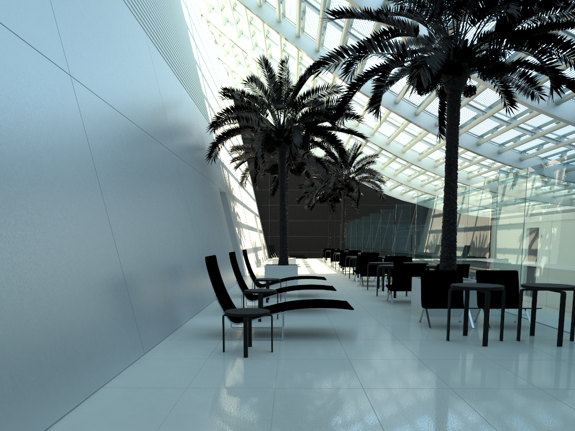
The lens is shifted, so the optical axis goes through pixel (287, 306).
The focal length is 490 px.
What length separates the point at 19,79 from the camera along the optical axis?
429cm

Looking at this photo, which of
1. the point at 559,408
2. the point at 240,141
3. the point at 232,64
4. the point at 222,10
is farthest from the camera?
the point at 240,141

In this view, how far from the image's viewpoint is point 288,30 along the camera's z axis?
19752 mm

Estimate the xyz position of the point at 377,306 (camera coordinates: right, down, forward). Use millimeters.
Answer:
(1880, 3, 10274)

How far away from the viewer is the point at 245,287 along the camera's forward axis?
992cm

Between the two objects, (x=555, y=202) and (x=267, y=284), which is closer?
(x=555, y=202)

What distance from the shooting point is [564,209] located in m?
7.47

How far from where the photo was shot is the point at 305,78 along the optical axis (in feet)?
46.2

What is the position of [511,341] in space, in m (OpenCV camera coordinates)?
(3.07, 0.48, 6.71)

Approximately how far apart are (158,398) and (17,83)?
9.84 feet

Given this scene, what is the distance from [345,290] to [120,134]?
26.6 feet

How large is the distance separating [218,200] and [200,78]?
18.8ft

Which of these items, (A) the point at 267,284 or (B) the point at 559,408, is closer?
(B) the point at 559,408

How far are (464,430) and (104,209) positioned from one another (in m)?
4.47

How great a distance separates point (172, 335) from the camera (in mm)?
7094

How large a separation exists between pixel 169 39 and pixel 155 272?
9159 mm

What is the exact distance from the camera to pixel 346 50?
886cm

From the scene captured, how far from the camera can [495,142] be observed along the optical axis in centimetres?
2034

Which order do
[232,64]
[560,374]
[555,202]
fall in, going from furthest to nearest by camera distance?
[232,64], [555,202], [560,374]

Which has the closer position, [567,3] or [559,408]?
[559,408]

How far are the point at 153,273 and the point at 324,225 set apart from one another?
33.2 meters

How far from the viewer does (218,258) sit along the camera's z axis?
1323 centimetres

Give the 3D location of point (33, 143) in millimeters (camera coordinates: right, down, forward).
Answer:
(-2230, -1431, 4305)
